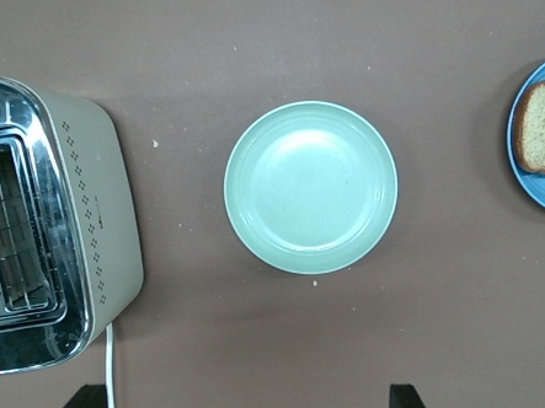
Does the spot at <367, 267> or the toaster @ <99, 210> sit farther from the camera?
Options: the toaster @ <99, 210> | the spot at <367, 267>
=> the spot at <367, 267>
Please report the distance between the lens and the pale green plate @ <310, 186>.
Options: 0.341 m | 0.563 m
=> 0.563 m
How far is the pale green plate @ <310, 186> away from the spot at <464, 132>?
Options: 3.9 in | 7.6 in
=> 7.6 in
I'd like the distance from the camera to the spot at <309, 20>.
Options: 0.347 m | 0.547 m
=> 0.547 m
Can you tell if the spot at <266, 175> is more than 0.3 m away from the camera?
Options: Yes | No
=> Yes
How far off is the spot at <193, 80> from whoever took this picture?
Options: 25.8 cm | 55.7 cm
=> 55.7 cm
